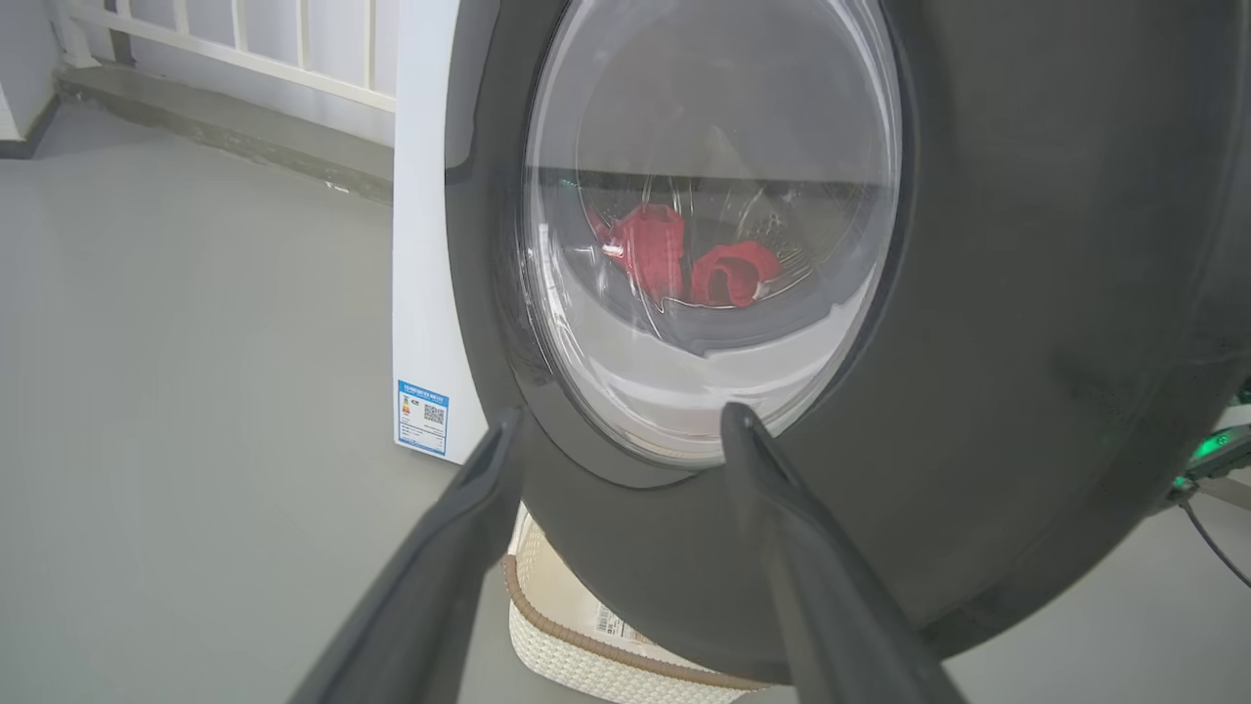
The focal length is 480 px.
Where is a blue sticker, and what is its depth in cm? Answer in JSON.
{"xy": [422, 416], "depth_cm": 58.2}
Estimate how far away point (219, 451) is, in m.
0.523
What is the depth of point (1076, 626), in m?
0.791
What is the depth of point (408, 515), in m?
0.547
